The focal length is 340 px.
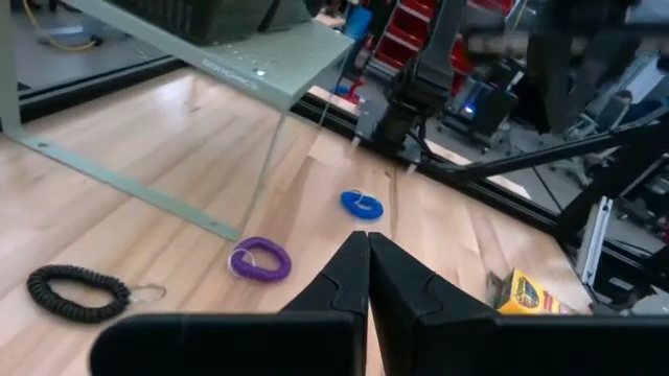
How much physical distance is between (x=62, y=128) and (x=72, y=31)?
2526 millimetres

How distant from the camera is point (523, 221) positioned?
0.62m

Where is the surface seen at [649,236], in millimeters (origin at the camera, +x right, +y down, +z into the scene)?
(3294, 480, 3532)

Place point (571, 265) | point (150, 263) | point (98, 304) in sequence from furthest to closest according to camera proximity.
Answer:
point (571, 265) → point (150, 263) → point (98, 304)

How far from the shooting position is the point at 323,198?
422 mm

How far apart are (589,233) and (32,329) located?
70.3cm

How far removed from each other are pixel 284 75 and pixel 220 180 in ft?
0.54

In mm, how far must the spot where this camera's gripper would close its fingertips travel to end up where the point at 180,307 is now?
194

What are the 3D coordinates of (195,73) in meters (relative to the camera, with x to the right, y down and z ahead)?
(-0.232, -0.193, 0.552)

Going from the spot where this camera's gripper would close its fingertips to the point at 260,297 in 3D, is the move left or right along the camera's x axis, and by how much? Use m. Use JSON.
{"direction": "left", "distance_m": 0.073}

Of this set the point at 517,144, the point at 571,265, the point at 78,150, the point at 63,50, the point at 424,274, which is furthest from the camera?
the point at 517,144

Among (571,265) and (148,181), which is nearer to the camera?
(148,181)

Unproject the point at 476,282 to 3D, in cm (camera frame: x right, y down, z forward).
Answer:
(17.0, 11.2, 41.4)

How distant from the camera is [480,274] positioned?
432 mm

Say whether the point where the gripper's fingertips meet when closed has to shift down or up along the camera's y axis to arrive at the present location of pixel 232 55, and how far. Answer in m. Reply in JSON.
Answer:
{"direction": "up", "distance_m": 0.117}

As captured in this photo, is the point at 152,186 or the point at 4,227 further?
the point at 152,186

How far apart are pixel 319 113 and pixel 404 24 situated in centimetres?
344.4

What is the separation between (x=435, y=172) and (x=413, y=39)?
3.47 m

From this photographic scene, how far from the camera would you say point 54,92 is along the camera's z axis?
0.34 meters

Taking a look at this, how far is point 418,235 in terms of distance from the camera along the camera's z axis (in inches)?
17.45

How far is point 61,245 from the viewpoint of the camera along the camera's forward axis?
0.24 metres

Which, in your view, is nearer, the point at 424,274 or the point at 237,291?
the point at 424,274

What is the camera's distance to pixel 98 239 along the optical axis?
0.26 m

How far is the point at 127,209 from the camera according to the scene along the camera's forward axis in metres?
0.29

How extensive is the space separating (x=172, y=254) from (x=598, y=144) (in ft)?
2.02

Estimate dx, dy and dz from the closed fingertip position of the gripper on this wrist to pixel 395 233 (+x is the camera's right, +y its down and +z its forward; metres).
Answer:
(0.063, 0.034, 0.317)

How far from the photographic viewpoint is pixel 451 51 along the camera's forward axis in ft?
1.70
